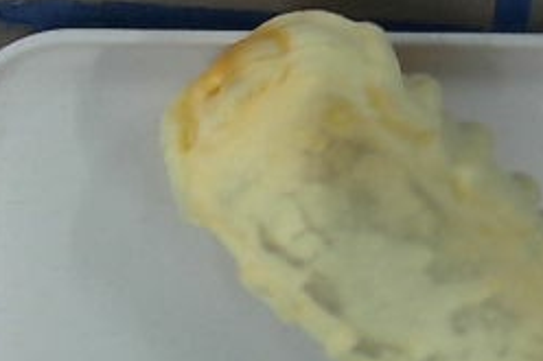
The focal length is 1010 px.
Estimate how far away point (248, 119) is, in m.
0.238
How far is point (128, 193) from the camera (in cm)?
28.0
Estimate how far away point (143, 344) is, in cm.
29.0
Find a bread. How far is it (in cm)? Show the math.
Location: (368, 217)
Opposite edges: (329, 356), (505, 173)
Apparent span = sqrt((505 - 329)^2 + (356 - 173)^2) = 254 px
Actual span: about 6.6 cm
Distance from the camera = focal length * actual span / apparent span = 1010 * 6.6 / 254 = 26.2 cm
